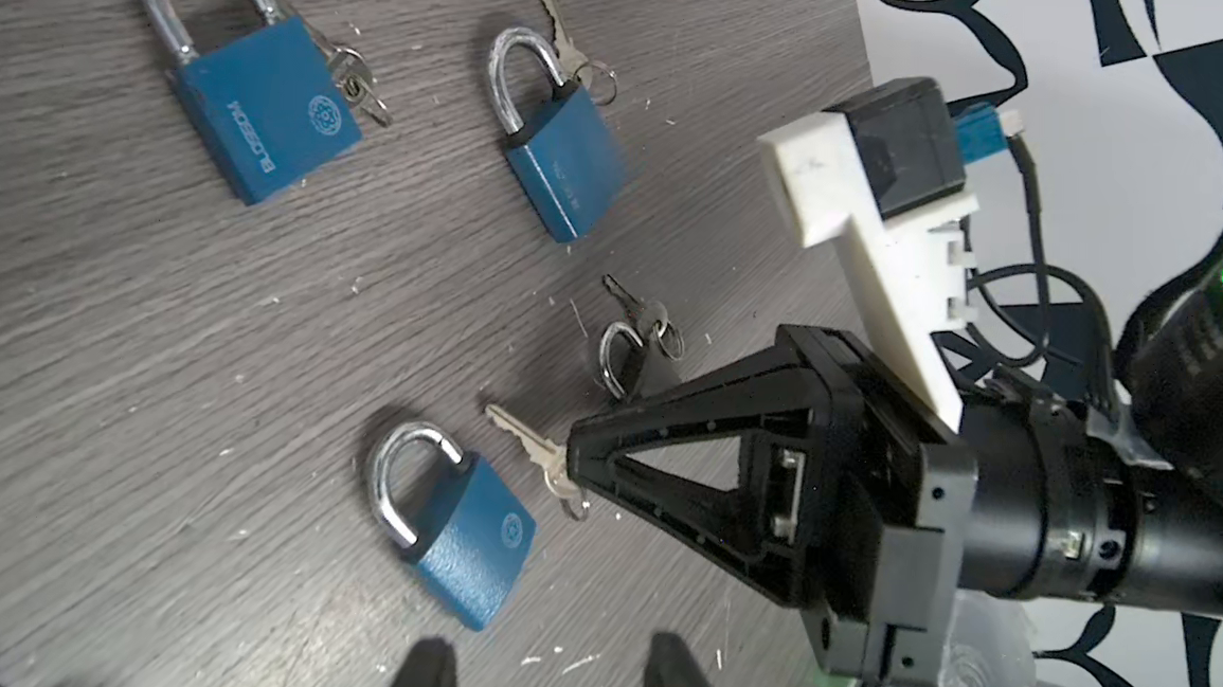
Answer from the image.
**Would a ruler show the smaller blue padlock @ [470, 534] as wider than 51 millimetres?**
no

**closer one? the smaller blue padlock @ [470, 534] / the thin silver key @ [541, 446]**
smaller blue padlock

**What's the biggest dimension of the smaller blue padlock @ [470, 534]? Report lengths in mm. No need to be exact. Just the number.**
61

